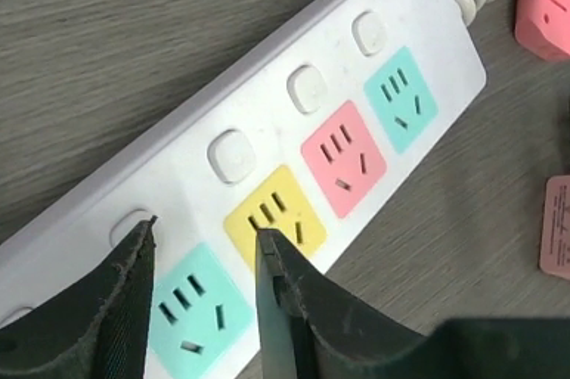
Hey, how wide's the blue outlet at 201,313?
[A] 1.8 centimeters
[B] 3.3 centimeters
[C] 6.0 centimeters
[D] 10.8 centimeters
B
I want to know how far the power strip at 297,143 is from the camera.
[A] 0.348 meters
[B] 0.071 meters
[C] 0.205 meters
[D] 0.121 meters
C
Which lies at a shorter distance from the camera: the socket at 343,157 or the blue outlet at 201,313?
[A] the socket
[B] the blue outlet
B
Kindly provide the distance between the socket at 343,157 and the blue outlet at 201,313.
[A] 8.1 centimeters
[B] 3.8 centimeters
A
